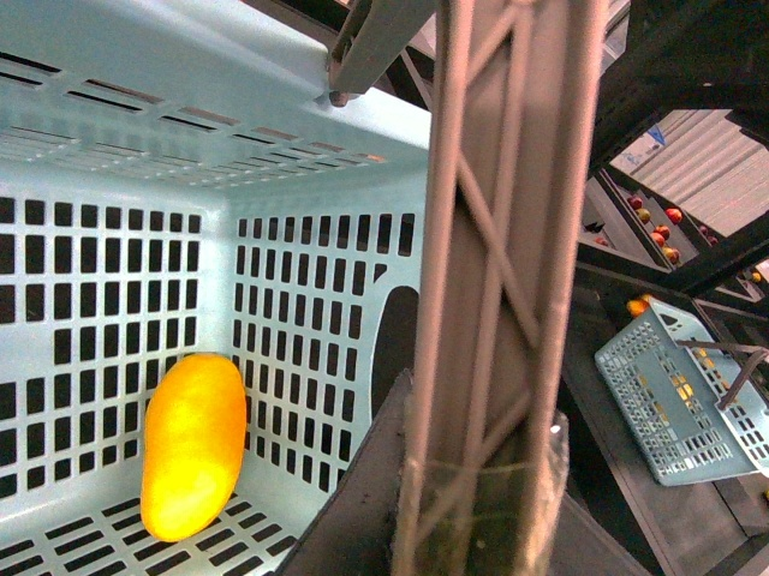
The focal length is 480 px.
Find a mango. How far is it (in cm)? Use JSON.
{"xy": [194, 444], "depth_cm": 29.0}
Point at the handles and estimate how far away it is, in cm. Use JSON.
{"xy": [374, 46], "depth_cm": 12.0}
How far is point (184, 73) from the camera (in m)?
0.128
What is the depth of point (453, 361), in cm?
6.5
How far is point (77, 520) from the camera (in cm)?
28.6
